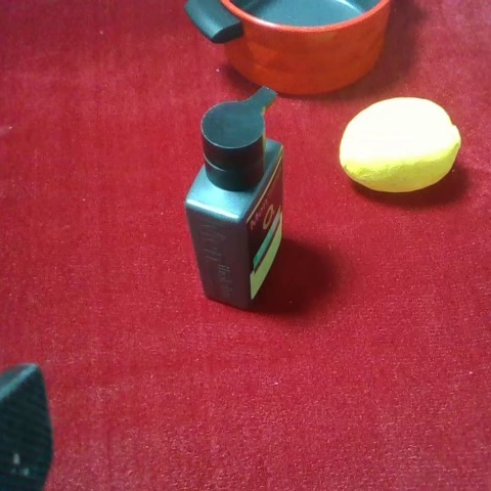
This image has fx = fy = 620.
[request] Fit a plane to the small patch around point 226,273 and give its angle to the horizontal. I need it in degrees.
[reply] 89°.
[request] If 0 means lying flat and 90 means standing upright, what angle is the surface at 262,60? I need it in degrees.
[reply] 86°.
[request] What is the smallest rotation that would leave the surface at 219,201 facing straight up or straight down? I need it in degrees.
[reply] 16°.
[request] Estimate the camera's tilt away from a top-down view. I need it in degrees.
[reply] 33°.
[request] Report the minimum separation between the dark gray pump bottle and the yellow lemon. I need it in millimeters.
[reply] 65 mm.
